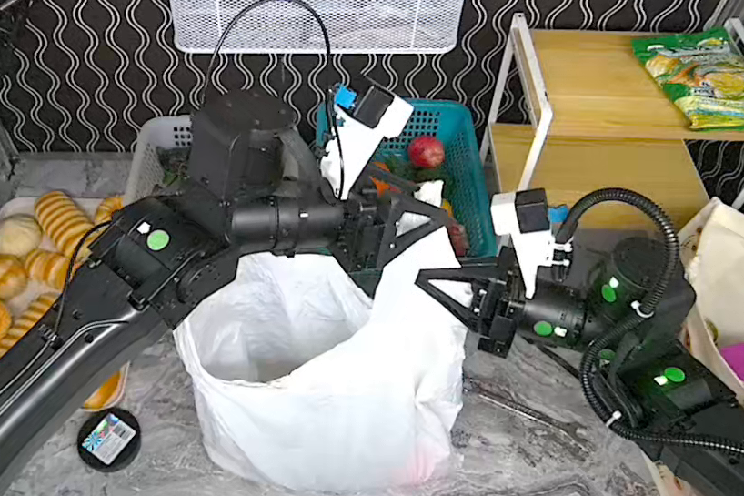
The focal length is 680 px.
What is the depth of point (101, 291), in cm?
45.3
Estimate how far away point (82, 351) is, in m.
0.44
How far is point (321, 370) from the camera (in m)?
0.69
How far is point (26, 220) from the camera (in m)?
1.10
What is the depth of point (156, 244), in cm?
46.3
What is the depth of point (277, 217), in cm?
52.6
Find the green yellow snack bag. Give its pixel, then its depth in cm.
(714, 86), 80.1 cm
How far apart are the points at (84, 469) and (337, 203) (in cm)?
56.1
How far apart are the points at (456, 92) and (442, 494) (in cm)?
65.8
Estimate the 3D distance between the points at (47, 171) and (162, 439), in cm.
55.9
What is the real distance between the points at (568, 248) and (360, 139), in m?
0.22
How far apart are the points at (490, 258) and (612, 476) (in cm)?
43.5
